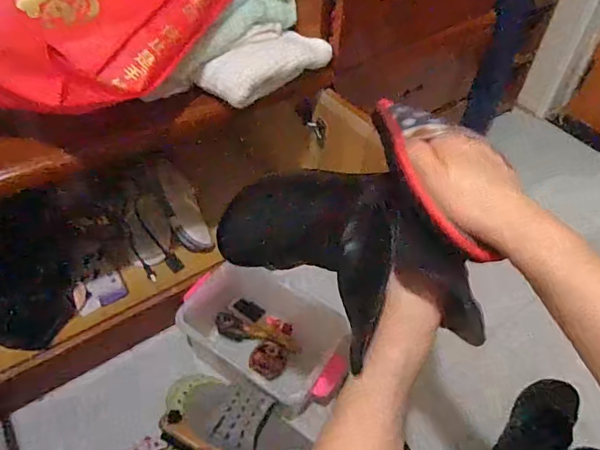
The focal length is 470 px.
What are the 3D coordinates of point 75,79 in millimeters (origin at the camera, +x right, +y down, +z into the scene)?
(-252, -165, 528)

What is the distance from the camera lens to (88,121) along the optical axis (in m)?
0.871

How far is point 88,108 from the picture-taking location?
0.555m

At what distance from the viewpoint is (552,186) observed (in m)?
1.578

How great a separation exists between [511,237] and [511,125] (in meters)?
1.448

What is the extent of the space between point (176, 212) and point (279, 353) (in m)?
0.356

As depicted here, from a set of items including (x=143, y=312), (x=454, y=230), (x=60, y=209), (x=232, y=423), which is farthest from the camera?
(x=143, y=312)

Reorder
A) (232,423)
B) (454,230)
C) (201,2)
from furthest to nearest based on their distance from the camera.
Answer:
(232,423)
(201,2)
(454,230)

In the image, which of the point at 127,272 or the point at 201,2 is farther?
the point at 127,272

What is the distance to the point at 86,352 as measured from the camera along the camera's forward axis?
0.946 meters

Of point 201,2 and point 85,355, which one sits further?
point 85,355

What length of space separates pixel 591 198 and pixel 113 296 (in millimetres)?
1430

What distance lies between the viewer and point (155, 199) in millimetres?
977

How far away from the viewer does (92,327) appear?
947 mm

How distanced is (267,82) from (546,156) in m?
1.243

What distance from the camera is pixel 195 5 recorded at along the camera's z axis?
1.965 feet

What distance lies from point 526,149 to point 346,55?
3.561 ft

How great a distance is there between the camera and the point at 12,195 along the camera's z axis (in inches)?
32.26

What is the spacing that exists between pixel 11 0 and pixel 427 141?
0.580m

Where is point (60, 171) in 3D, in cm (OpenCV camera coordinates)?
(-43.3, -10.1, 86.9)

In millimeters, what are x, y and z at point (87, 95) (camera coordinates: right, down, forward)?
(-244, -151, 541)

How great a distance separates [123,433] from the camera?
3.087ft
